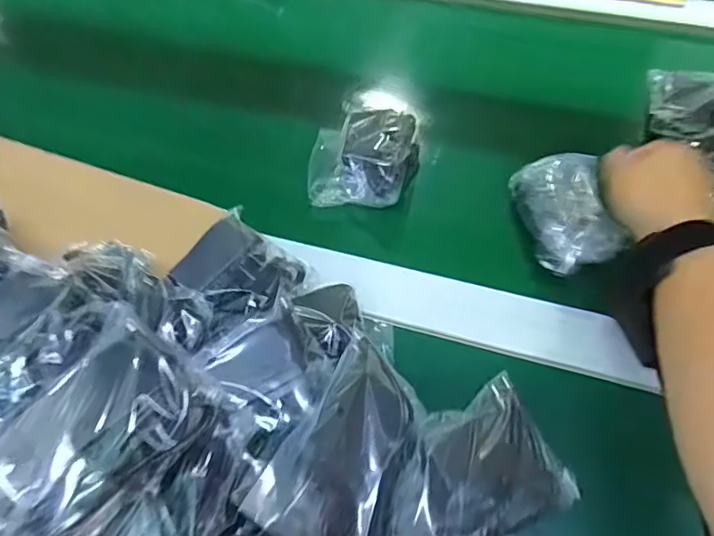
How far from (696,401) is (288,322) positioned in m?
0.23

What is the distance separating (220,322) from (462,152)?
14.81 inches

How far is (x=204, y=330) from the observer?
0.37 m

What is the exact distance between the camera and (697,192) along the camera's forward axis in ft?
1.14

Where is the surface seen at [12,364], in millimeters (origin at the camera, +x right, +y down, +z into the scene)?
(-172, 48, 265)

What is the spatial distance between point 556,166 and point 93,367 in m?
0.38

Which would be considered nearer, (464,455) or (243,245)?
(464,455)

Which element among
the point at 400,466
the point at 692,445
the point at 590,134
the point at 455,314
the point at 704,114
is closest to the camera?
the point at 692,445

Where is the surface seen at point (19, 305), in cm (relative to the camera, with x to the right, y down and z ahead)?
(-18.6, 2.1, 29.2)

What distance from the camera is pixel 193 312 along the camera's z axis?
1.207 ft

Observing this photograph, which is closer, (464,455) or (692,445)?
(692,445)

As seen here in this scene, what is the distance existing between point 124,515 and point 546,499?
22.6 centimetres

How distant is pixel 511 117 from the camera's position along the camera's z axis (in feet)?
2.07

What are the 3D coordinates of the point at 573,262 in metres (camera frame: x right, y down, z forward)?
(0.166, -0.004, 0.408)

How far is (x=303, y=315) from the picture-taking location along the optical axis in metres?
0.36

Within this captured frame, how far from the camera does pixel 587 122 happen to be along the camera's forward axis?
0.60 m

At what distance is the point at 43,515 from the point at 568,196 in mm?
404

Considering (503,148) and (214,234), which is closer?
(214,234)

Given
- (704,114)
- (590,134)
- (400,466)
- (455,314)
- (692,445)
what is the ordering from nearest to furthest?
(692,445) < (400,466) < (455,314) < (704,114) < (590,134)

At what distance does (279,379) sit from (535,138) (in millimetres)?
443

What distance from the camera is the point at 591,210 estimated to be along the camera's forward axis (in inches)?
16.51

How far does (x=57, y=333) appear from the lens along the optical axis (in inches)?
10.97

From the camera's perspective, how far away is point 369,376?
0.32 meters
